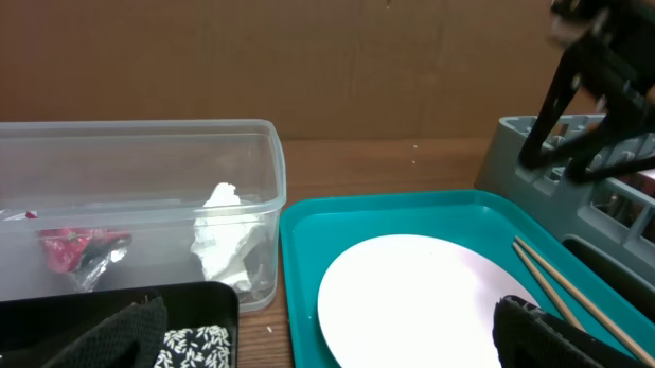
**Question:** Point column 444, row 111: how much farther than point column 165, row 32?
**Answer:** 5.4 inches.

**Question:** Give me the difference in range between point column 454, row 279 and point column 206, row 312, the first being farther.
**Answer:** 2.1 inches.

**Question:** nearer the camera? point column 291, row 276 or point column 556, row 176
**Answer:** Point column 291, row 276.

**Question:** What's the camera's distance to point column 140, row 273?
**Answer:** 10.0 inches.

